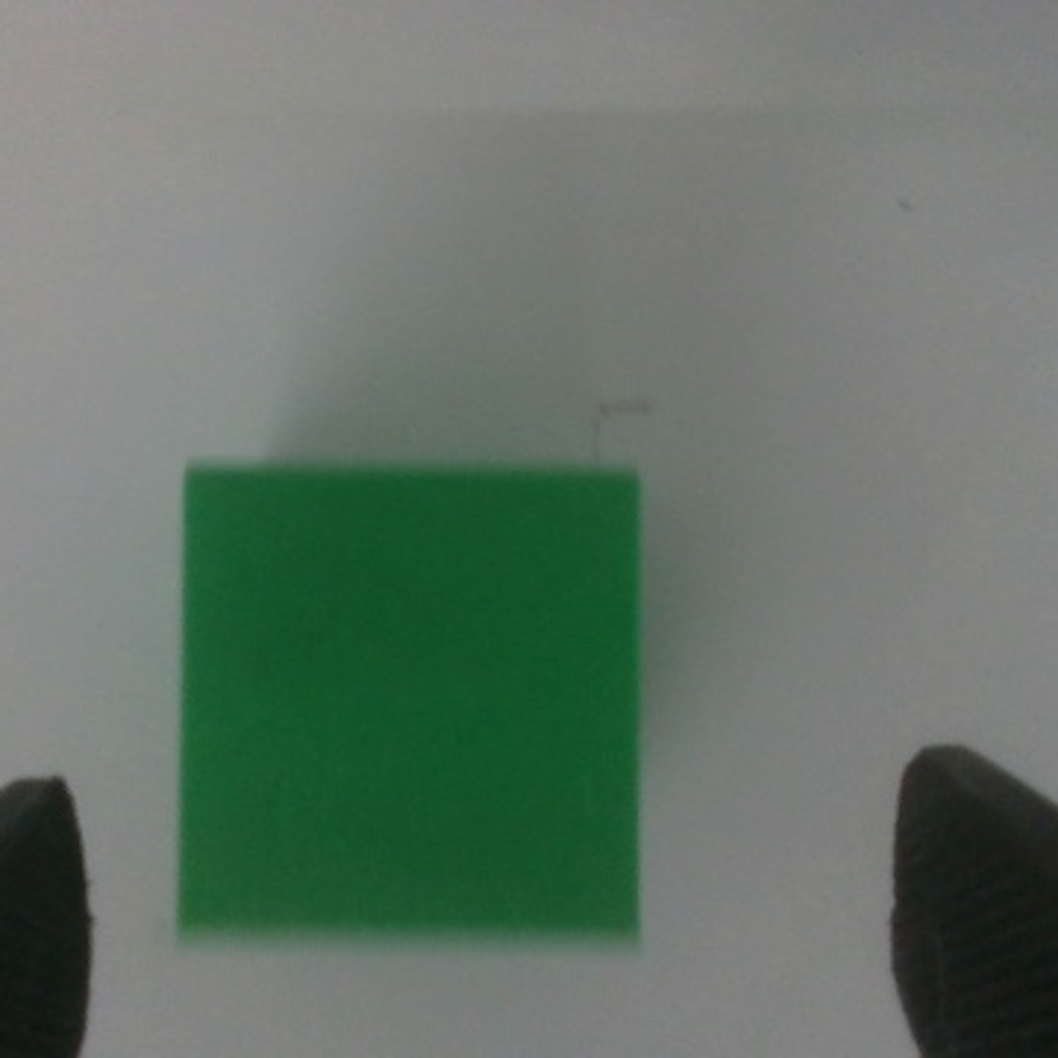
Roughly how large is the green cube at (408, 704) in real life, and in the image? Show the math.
Real size ≈ 4.9 cm
Edges: (408, 471), (408, 930)
Apparent size = 930 - 471 = 459 px
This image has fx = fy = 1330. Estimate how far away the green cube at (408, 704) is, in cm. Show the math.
Distance = focal length × real size / apparent size = 1330 × 4.9 / 459 = 14.2 cm
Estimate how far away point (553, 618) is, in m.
0.144
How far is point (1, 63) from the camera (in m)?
0.194
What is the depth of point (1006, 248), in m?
0.193
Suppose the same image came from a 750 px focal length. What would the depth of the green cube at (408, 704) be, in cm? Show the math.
Distance = focal length × real size / apparent size = 750 × 4.9 / 459 = 8.0 cm
